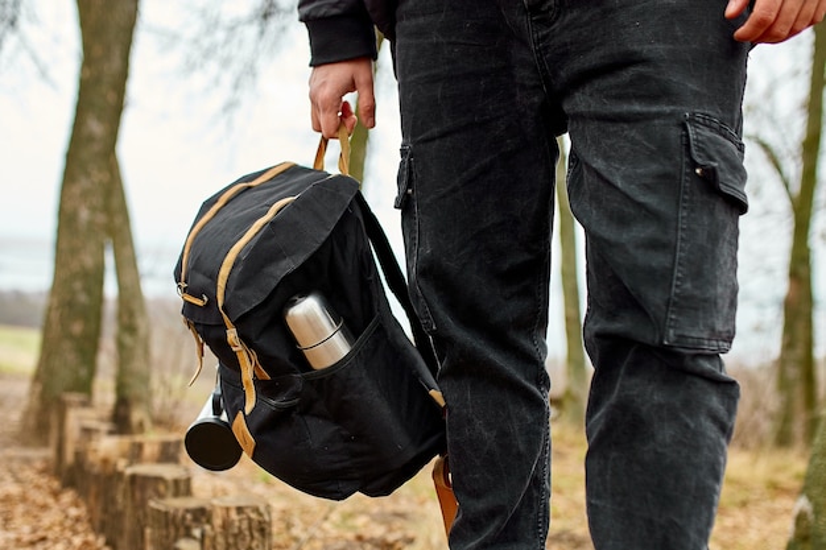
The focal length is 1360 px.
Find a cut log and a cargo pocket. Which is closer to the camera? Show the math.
Cut log: at (66, 434), depth ≈ 413.6 cm
Cargo pocket: at (706, 239), depth ≈ 136.3 cm
Compare the depths: 136.3 < 413.6
Closer: cargo pocket
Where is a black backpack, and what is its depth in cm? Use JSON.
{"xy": [264, 354], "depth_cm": 165.6}
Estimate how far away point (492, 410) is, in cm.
158.3
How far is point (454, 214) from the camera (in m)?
1.58
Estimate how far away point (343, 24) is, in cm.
172.4
